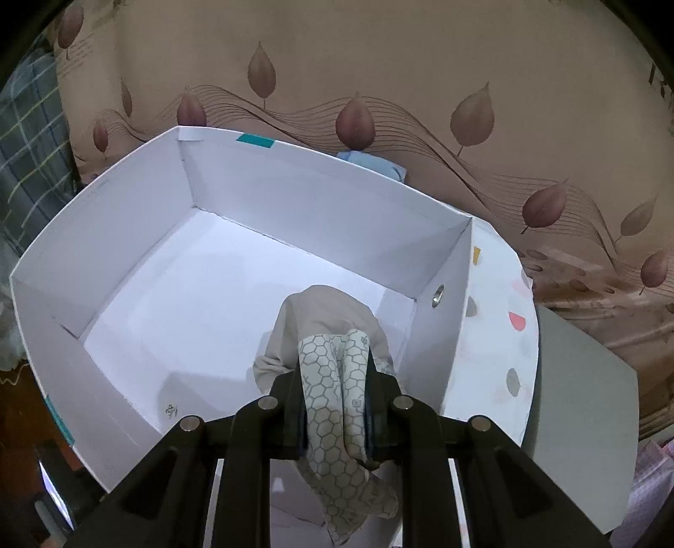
Estimate how far from the lens pixel column 122, row 342 is. Answer in centimeters. 18.7 centimetres
How far away from the viewer does pixel column 302, row 152 sit, in centimeters? 18.3 centimetres
Not the pixel distance, the real one: how far is pixel column 350, row 263 from the white box near column 127, row 236, in centimeters? 24.1 centimetres
So how far is pixel column 122, row 342 from pixel column 302, row 152, in centimeters? 24.2 centimetres
how far pixel column 503, row 367 from pixel column 479, row 226
Answer in centimeters. 20.9 centimetres
